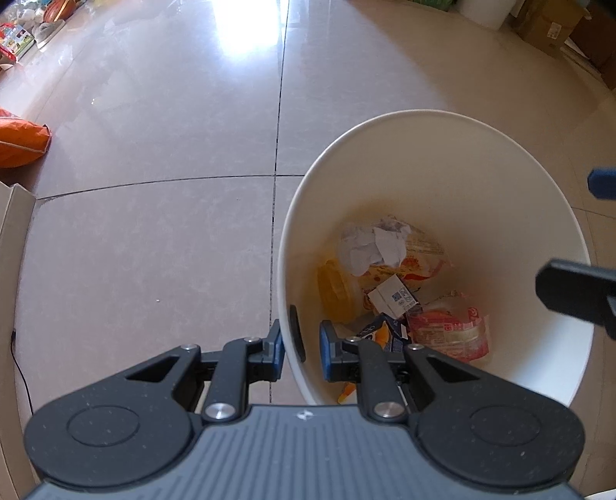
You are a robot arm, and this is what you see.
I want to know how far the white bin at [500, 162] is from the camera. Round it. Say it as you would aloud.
eighteen centimetres
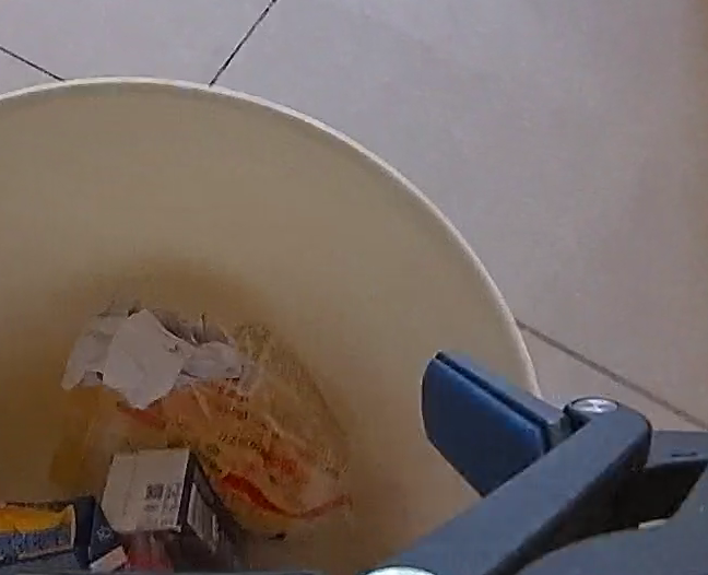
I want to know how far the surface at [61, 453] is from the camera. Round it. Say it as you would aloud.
thirty-nine centimetres
